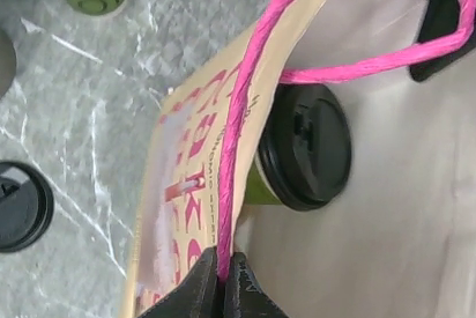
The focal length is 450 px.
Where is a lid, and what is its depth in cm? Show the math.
Position in the image: (5, 206)
Edges: (4, 162), (4, 251)
Apparent size = 251 − 162 = 89 px
True size ≈ 8.4 cm
Distance = focal length × true size ÷ apparent size = 450 × 8.4 ÷ 89 = 42.5 cm
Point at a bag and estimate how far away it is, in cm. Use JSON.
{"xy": [448, 263], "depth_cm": 24.2}
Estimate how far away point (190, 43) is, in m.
0.46
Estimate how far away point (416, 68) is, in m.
0.19
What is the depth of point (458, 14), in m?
0.16
